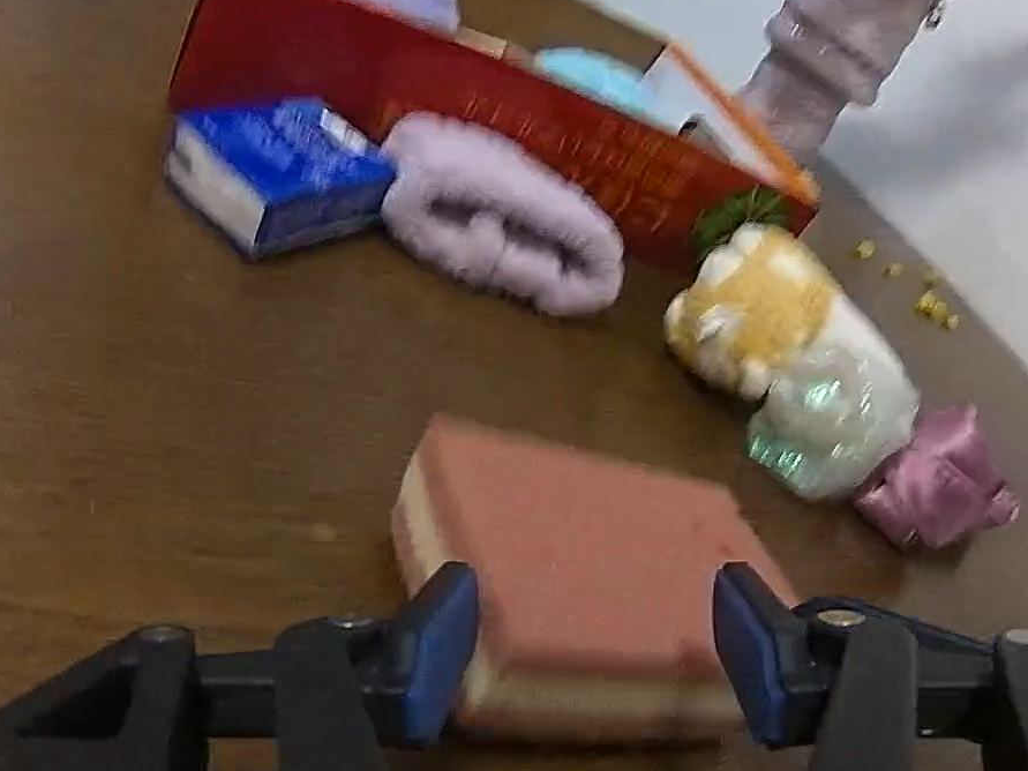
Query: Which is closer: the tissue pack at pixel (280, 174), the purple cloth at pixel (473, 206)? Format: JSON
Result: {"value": "tissue pack"}
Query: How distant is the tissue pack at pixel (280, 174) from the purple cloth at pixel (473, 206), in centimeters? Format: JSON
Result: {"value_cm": 7.7}
